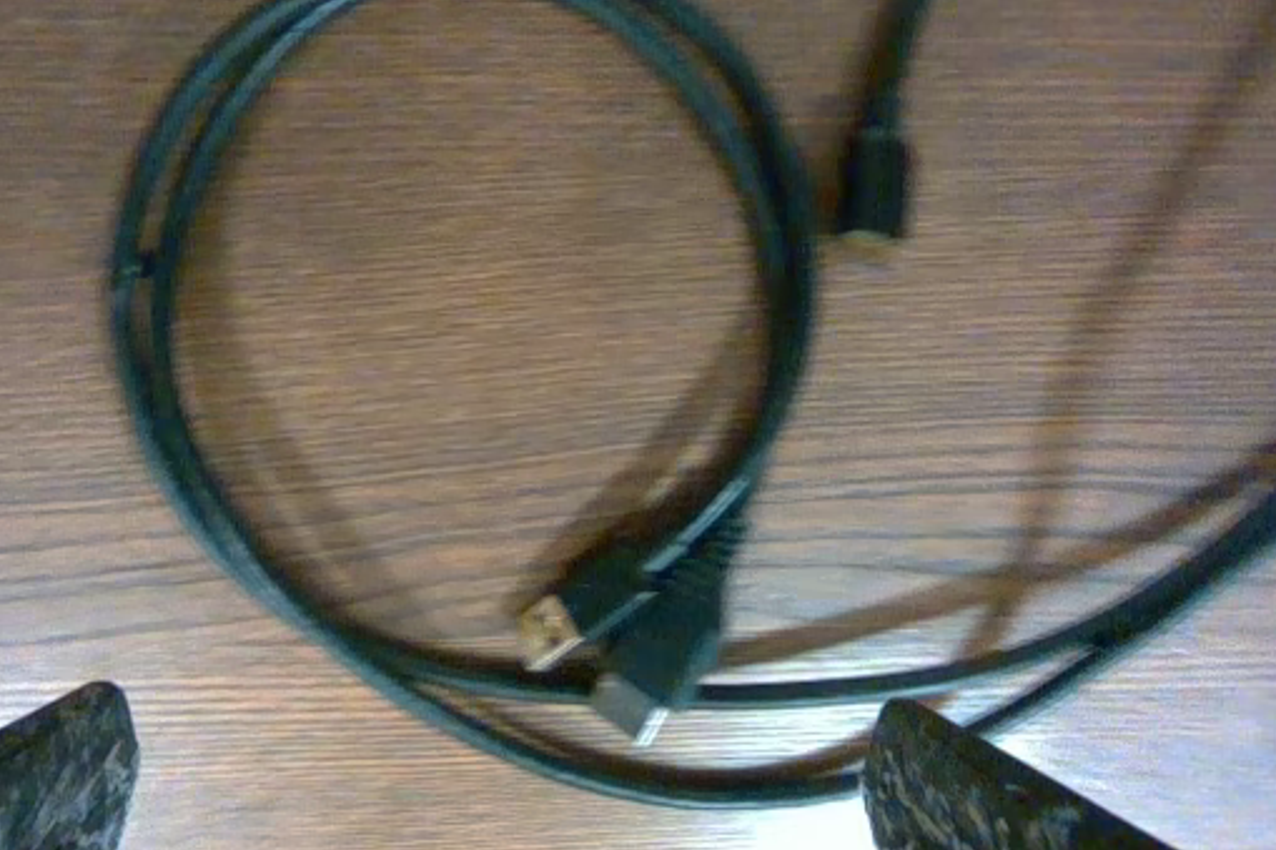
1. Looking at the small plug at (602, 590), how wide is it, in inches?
Something like 0.5 inches.
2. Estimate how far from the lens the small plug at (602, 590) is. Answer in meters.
0.171 meters from the camera.
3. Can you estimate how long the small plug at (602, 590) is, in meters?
Somewhere around 0.034 meters.
